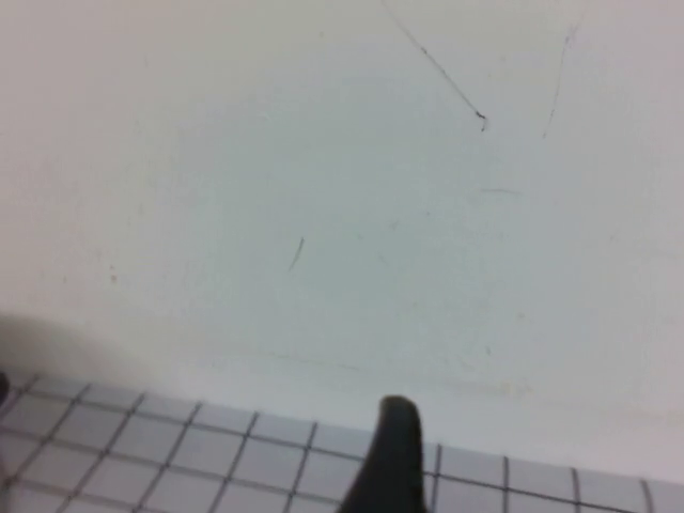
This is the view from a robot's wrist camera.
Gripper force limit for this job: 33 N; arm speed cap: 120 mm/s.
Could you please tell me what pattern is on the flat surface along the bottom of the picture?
A grid of dark lines

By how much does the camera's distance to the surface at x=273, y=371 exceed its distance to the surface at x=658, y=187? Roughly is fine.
by 149 mm

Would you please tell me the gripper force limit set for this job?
33 N

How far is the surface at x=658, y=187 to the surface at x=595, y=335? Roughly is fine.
110 mm

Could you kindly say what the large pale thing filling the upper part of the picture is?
A scuffed white wall

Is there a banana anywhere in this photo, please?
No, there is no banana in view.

